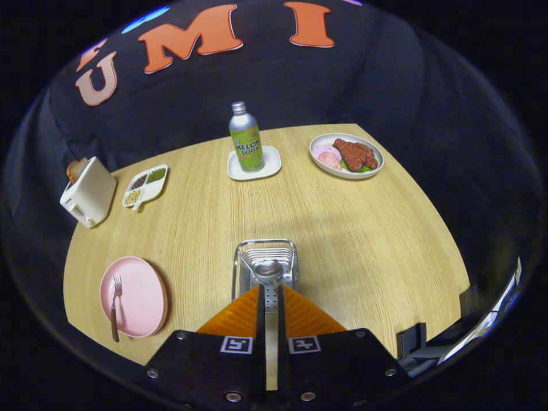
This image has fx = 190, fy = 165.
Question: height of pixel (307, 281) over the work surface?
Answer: about 0 millimetres

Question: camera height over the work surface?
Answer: about 285 millimetres

